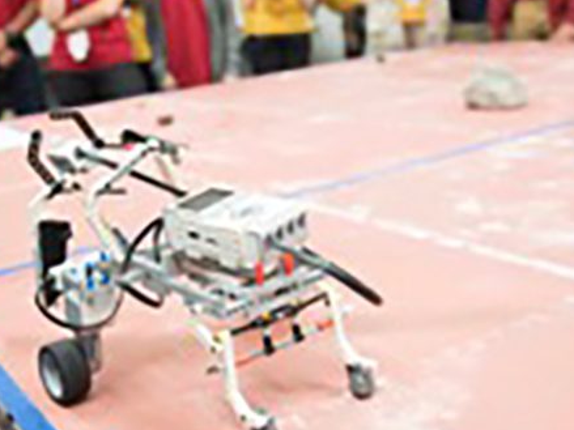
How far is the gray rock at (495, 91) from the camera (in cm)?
225.4
